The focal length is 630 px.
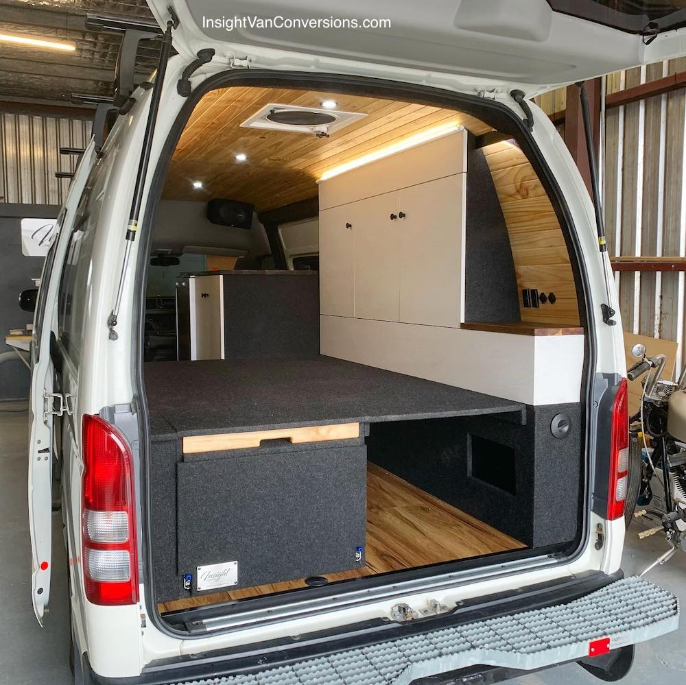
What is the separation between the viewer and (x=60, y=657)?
2.29 metres

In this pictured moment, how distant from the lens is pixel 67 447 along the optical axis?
184 cm

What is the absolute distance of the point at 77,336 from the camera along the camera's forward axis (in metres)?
1.70

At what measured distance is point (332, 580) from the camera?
2.04 meters

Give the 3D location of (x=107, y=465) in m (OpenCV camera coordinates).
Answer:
(-0.49, 0.26, 1.33)

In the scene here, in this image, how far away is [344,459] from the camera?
1.88 metres

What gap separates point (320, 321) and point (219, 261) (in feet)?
5.88

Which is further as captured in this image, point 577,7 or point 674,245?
point 674,245

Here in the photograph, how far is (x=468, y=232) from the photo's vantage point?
2.72 m

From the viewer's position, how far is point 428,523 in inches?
103

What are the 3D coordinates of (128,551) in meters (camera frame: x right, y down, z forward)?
(-0.46, 0.45, 1.35)

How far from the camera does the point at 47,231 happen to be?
6.25m

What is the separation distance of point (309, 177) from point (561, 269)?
6.79 ft

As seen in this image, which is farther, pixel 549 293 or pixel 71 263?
pixel 549 293

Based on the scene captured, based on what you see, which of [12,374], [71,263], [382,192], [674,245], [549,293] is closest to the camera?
[71,263]

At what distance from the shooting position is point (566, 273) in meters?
2.56

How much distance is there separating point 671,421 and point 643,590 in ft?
4.78

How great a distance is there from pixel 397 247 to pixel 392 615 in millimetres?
2011

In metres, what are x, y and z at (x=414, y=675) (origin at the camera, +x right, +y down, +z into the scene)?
(0.15, 0.71, 1.35)

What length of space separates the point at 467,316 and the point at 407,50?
1343 mm

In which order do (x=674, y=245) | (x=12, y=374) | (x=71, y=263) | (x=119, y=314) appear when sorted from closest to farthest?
(x=119, y=314) → (x=71, y=263) → (x=674, y=245) → (x=12, y=374)

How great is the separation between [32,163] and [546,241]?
8619 mm

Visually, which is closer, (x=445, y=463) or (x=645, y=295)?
(x=445, y=463)
